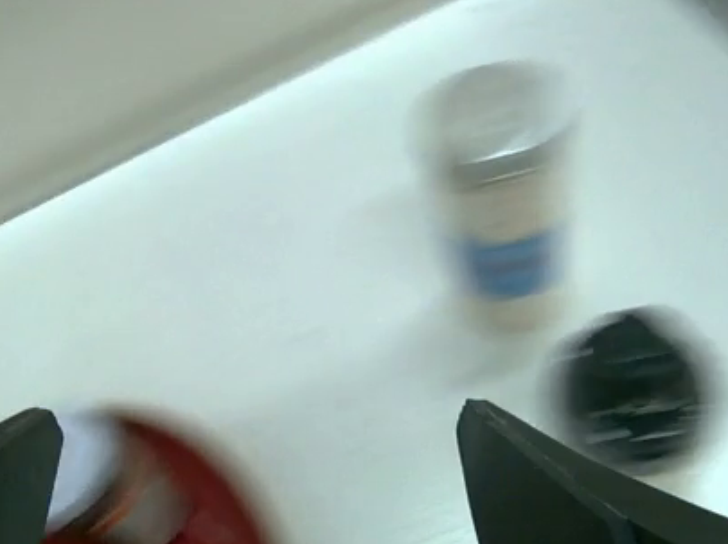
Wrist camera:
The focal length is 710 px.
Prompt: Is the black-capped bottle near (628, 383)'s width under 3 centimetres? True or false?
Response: False

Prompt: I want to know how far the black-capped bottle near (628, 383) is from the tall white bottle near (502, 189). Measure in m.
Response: 0.102 metres

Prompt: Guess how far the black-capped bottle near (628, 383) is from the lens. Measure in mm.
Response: 252 millimetres

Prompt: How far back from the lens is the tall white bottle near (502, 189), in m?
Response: 0.307 metres

